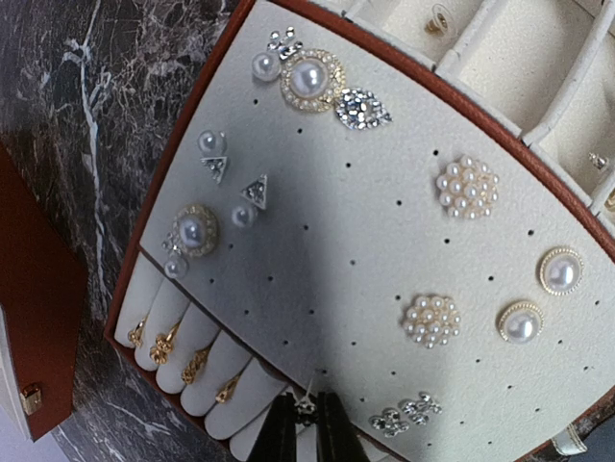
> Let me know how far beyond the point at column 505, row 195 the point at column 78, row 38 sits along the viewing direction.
approx. 6.5 cm
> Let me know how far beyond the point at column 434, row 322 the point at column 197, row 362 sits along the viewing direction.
approx. 4.2 cm
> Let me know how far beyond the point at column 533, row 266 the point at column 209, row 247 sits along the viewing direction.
approx. 2.9 cm
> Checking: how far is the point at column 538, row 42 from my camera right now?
approx. 6.3 cm
